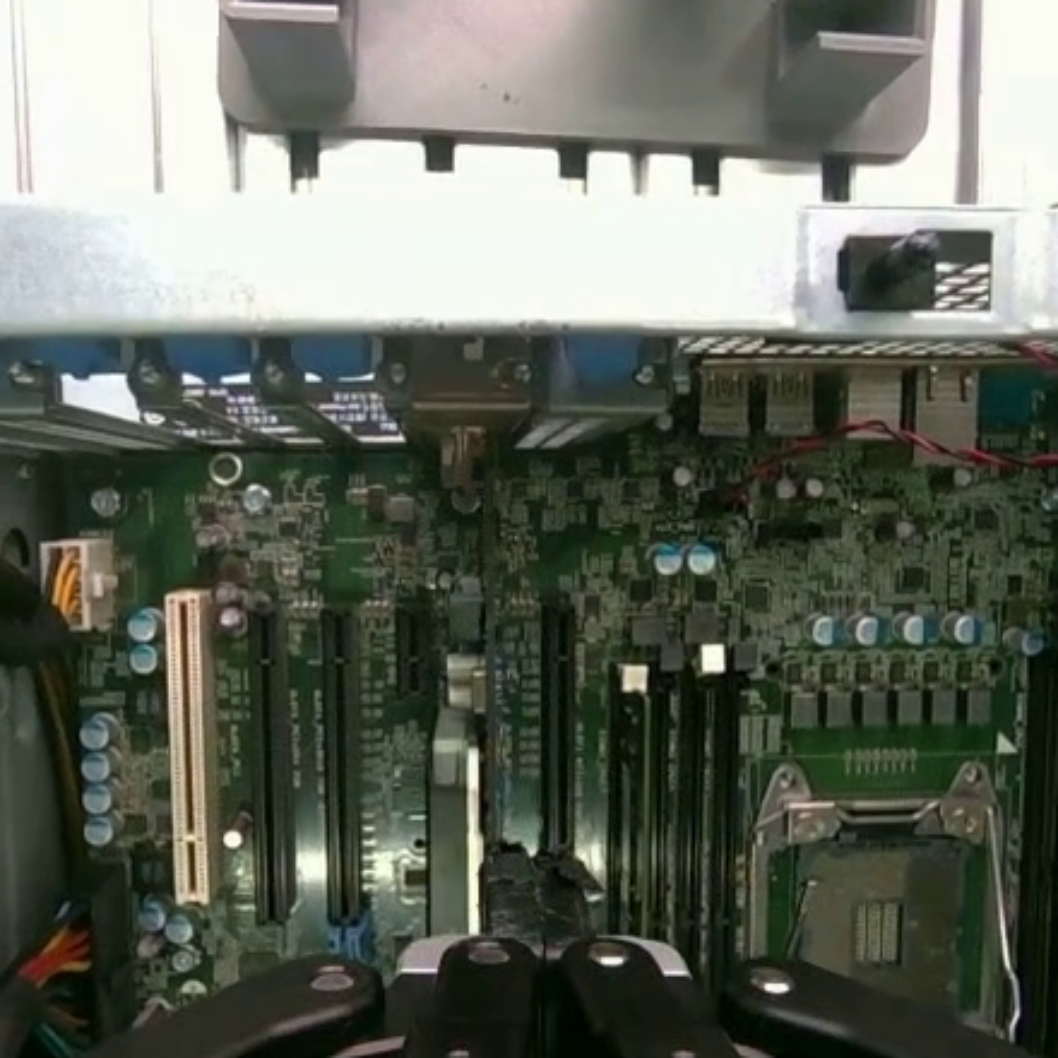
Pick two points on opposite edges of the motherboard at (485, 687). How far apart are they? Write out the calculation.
Physical size ≈ 27.5 cm
Edge pixels: (77, 676), (1026, 702)
Size in pixels = √((1026 - 77)² + (702 - 676)²) = 949 px
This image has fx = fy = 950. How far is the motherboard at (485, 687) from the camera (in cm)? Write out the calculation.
Distance = focal length × physical size / size in pixels = 950 × 27.5 / 949 = 27.5 cm
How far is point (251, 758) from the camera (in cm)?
26.9
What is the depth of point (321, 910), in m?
0.27
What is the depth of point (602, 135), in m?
0.28
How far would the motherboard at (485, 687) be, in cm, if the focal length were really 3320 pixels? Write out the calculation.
Distance = focal length × physical size / size in pixels = 3320 × 27.5 / 949 = 96.2 cm
